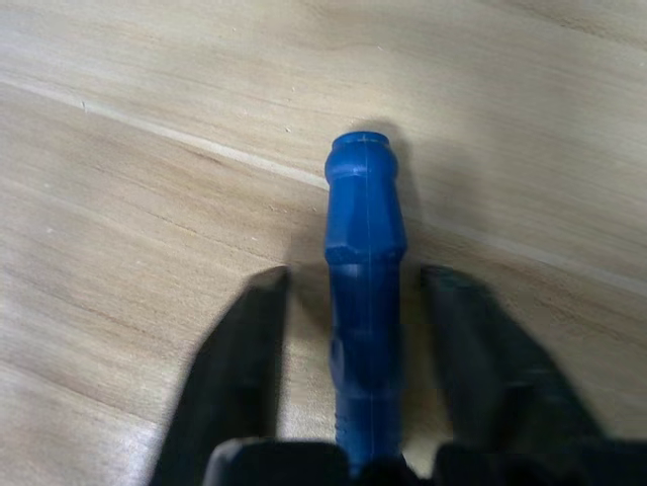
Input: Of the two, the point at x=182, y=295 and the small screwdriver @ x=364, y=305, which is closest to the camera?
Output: The small screwdriver @ x=364, y=305
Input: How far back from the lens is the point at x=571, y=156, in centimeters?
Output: 11.5 cm
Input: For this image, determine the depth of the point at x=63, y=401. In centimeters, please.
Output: 11.5 cm
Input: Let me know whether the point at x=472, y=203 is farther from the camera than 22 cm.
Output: No
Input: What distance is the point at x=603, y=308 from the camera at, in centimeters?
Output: 10.9 cm
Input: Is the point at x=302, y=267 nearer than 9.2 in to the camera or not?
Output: Yes
